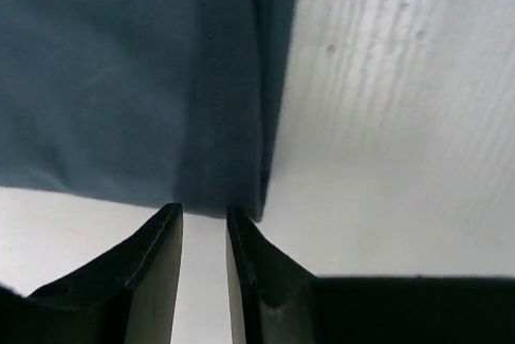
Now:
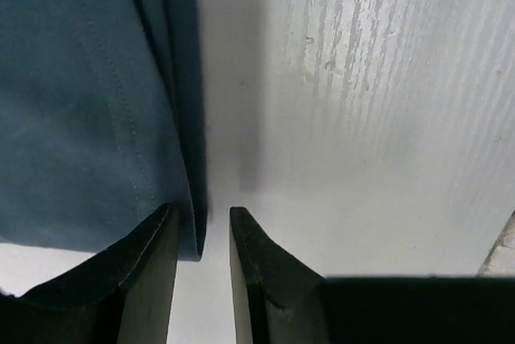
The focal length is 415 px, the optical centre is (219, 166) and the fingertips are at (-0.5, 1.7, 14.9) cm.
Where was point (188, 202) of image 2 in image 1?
[254, 166]
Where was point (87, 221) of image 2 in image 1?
[149, 176]
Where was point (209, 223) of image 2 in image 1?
[268, 192]
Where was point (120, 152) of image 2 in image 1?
[198, 105]
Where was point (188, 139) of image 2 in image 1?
[269, 98]
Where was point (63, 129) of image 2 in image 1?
[145, 77]
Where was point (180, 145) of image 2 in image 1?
[260, 104]
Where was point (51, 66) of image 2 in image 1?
[146, 9]
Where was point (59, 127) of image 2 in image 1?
[141, 74]
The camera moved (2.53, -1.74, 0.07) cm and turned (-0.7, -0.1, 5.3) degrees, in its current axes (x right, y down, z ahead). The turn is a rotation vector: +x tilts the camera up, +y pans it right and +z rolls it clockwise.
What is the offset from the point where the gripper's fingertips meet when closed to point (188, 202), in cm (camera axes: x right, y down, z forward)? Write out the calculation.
In image 1: (254, 166)
Lens distortion: small
Without the rotation = (254, 166) rotated by (0.7, 0.1, -5.3) degrees = (254, 158)
Shift in x = 254 - 188 = 66 px
Pixels from centre = 254 - 219 = 35 px
Depth = (focal length · move right - pixels from centre · move ahead) / shift = (415 · 2.53 - 35 · 0.07) / 66 = (1049.95 - 2.45) / 66 = 1047.5 / 66 = 15.9 cm
Right of the camera = (x - centre x) · depth / focal length = (188 - 219) · 15.9 / 415 = -1.2 cm
Down from the camera = (y - centre y) · depth / focal length = (202 - 166) · 15.9 / 415 = 1.4 cm
Offset = (right, down, depth) - fingertips = (-1.2, 1.4, 15.9) - (-0.5, 1.7, 14.9) = (-0.7, -0.3, 1.0) cm
Between the fingers? maybe
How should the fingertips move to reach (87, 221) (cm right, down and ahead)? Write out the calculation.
In image 1: (149, 176)
Lens distortion: small
Without the rotation = (149, 176) rotated by (0.7, 0.1, -5.3) degrees = (151, 177)
Shift in x = 151 - 87 = 64 px
Pixels from centre = 151 - 219 = -68 px
Depth = (focal length · move right - pixels from centre · move ahead) / shift = (415 · 2.53 - (-68) · 0.07) / 64 = (1049.95 - (-4.76)) / 64 = 1054.71 / 64 = 16.5 cm
Right of the camera = (x - centre x) · depth / focal length = (87 - 219) · 16.5 / 415 = -5.2 cm
Down from the camera = (y - centre y) · depth / focal length = (221 - 166) · 16.5 / 415 = 2.2 cm
Offset = (right, down, depth) - fingertips = (-5.2, 2.2, 16.5) - (-0.5, 1.7, 14.9) = (-4.7, 0.5, 1.6) cm
Between the fingers? maybe
